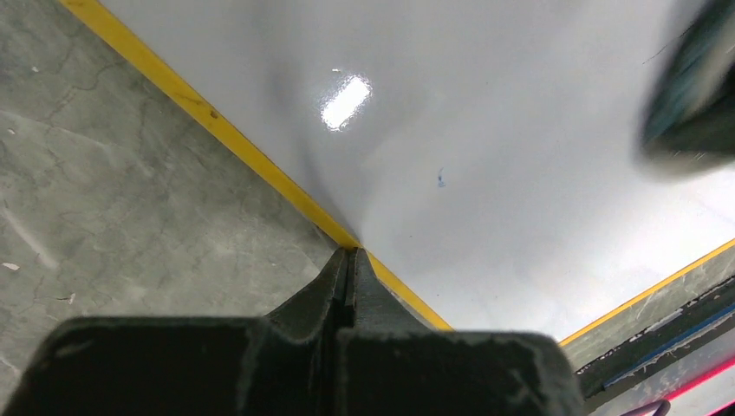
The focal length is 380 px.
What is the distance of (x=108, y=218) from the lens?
0.12 m

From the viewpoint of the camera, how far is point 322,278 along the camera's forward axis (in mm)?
106

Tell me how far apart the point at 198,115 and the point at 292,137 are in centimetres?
2.8

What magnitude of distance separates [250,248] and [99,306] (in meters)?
0.06

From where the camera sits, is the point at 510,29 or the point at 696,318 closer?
the point at 510,29

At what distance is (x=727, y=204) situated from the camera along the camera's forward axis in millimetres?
217

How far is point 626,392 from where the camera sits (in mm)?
395

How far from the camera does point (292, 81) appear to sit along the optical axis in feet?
0.35

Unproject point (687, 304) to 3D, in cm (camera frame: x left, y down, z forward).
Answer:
(-26.4, 7.7, 30.4)

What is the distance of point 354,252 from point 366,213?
0.02 meters

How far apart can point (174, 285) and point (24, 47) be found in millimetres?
86

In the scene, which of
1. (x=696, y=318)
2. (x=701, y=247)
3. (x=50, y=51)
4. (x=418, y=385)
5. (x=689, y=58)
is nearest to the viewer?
(x=418, y=385)

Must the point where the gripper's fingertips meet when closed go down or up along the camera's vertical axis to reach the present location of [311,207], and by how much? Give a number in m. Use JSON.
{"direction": "up", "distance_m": 0.018}

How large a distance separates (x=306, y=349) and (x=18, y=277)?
0.435 ft

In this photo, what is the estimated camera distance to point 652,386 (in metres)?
0.41

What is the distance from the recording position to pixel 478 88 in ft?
0.41

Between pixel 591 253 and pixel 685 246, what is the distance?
8.0 cm

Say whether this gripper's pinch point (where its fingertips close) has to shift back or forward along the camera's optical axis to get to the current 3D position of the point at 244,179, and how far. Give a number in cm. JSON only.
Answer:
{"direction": "back", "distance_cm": 2.7}

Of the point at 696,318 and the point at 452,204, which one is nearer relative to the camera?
the point at 452,204

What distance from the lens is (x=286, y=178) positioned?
0.12 meters

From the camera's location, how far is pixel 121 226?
12.0 centimetres

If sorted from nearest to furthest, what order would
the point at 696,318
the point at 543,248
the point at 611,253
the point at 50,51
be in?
the point at 50,51 → the point at 543,248 → the point at 611,253 → the point at 696,318

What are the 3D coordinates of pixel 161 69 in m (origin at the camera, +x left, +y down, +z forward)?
(0.052, -0.036, 0.095)

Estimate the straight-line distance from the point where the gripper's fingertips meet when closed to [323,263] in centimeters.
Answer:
1.4

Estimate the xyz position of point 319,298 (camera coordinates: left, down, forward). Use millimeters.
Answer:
(11, 21, 91)

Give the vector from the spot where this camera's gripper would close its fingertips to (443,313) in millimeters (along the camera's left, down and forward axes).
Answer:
(-48, 38, 54)

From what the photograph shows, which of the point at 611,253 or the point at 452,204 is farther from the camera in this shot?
the point at 611,253
